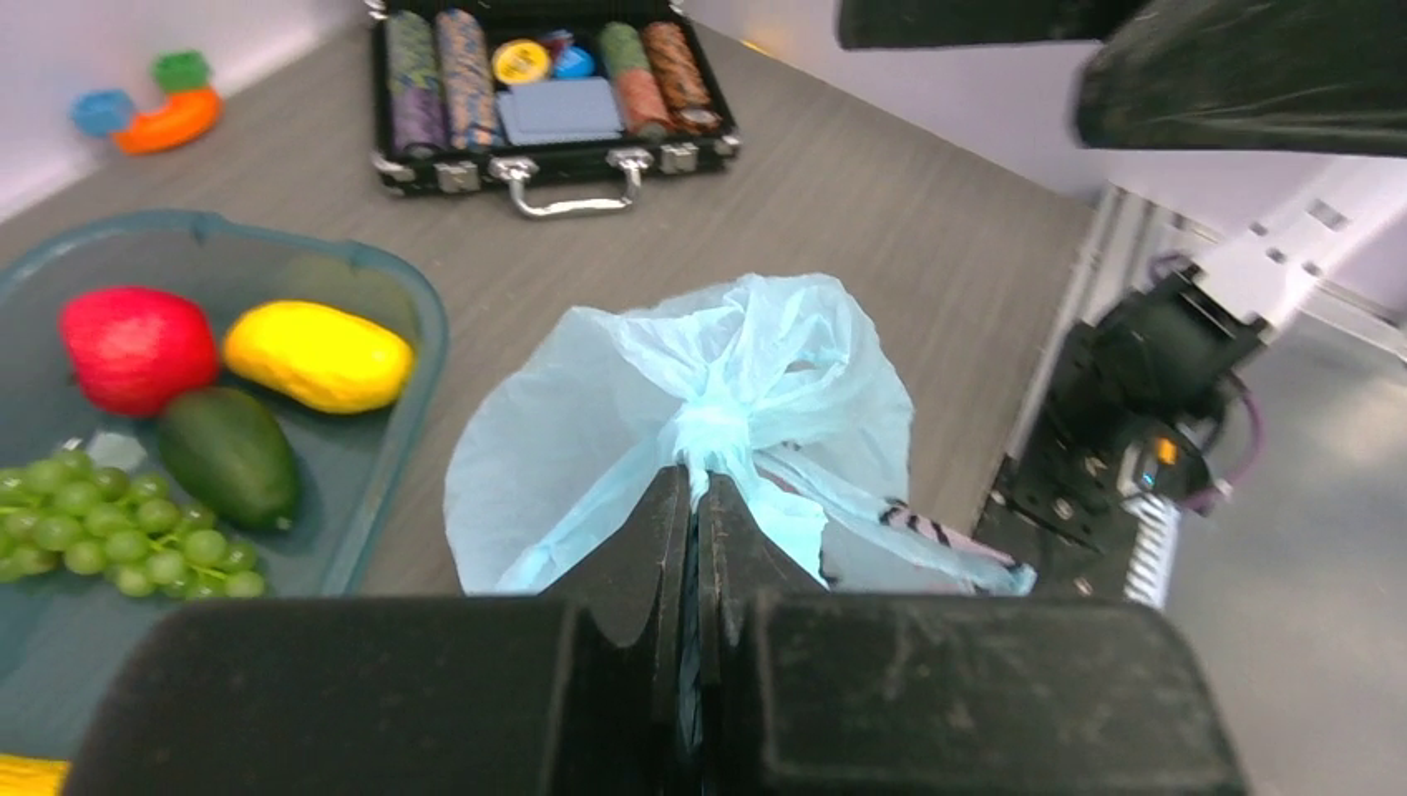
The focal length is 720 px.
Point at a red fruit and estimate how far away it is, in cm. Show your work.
Position in the image: (138, 340)
Opposite edges: (119, 287), (163, 406)
Size in the image = √((163 - 119)² + (406 - 287)²) = 127 px
True size ≈ 7.3 cm
Depth = focal length × true size / size in the image = 720 × 7.3 / 127 = 41.4 cm
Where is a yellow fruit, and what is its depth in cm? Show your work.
Position in the image: (306, 349)
Opposite edges: (298, 399), (338, 310)
Size in the image = √((338 - 298)² + (399 - 310)²) = 98 px
True size ≈ 5.9 cm
Depth = focal length × true size / size in the image = 720 × 5.9 / 98 = 43.3 cm
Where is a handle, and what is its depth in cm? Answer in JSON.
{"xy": [510, 169], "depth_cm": 56.7}
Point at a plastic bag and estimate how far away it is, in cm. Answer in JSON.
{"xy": [735, 382], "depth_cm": 16.3}
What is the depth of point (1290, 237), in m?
0.400
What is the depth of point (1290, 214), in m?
0.402
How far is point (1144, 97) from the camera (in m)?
0.096
